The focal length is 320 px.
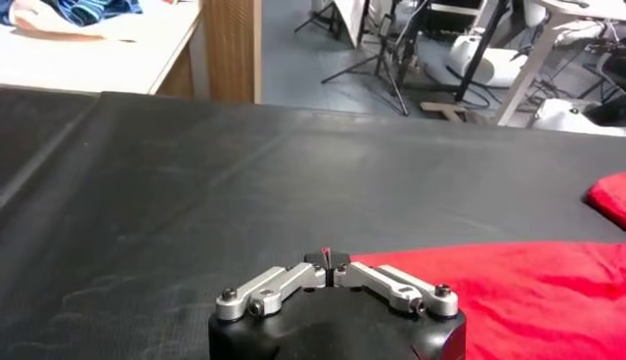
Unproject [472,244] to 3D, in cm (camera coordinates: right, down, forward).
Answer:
(13.7, 5.4, 27.4)

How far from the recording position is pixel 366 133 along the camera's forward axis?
37.6 centimetres

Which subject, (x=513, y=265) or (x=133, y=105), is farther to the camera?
(x=133, y=105)

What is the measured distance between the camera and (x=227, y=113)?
36.8cm

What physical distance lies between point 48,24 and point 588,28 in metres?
2.037

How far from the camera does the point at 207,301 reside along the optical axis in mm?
207

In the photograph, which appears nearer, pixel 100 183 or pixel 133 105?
pixel 100 183

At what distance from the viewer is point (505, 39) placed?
8.312 ft

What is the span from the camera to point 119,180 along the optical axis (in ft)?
0.894

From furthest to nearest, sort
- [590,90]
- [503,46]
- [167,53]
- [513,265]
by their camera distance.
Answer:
[503,46] > [590,90] > [167,53] > [513,265]

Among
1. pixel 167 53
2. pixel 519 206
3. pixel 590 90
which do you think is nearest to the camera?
pixel 519 206

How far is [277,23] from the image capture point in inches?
120.73

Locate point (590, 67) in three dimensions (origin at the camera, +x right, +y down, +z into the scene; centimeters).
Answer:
(272.0, -112.2, 312.8)

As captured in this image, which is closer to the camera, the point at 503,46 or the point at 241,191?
the point at 241,191

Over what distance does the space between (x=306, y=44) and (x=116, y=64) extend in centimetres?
255.7

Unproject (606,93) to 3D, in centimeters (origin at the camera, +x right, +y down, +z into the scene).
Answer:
(170.8, -51.1, 185.4)

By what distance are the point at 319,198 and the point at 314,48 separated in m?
2.675

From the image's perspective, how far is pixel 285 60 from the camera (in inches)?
97.31

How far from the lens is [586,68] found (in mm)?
3098

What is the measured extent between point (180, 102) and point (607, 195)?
0.478 metres

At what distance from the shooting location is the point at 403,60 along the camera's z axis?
2037mm

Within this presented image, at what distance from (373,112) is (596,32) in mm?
1104

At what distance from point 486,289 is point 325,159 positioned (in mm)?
181
